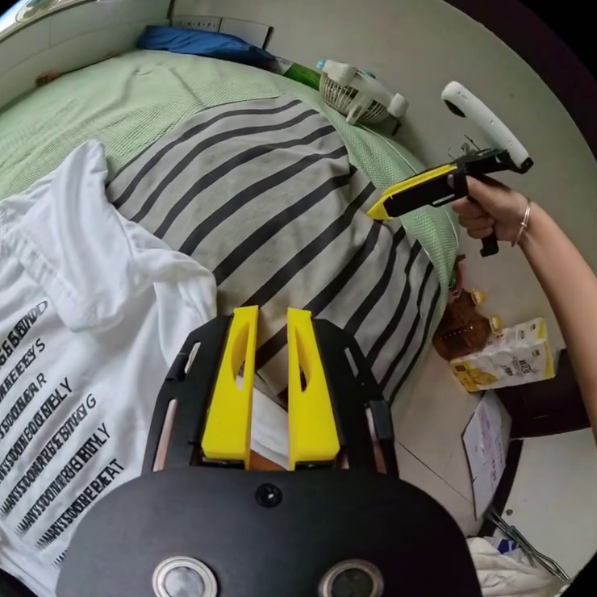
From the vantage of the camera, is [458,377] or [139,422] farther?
[458,377]

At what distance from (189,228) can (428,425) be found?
157.6 cm

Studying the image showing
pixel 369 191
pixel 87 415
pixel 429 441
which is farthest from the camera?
pixel 429 441

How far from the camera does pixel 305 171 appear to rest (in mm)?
276

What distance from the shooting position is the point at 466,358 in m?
1.31

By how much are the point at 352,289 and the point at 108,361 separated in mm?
283

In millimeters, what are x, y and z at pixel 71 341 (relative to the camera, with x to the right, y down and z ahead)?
(-255, 42, 170)

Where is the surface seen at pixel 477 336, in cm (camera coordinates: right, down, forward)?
(114.8, 20.9, 118.9)

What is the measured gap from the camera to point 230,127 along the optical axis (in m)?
0.26

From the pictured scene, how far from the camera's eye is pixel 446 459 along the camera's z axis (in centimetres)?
113.5

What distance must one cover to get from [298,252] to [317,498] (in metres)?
0.22

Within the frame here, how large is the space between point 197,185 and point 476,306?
1.53 m

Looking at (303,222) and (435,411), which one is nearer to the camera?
(303,222)

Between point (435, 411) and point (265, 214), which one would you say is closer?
point (265, 214)

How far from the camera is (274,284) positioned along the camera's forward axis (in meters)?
0.23

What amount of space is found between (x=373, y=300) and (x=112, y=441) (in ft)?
1.13

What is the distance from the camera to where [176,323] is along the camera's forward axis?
0.648ft

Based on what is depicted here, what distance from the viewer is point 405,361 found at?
30.4cm

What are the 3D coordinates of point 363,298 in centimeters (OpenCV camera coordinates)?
(7.7, 0.0, 26.5)

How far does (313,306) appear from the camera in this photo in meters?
0.23

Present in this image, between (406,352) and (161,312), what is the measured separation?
31.4cm

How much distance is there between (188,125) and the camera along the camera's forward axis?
24.9 cm

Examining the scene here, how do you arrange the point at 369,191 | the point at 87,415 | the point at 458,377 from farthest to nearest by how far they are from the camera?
the point at 458,377, the point at 369,191, the point at 87,415
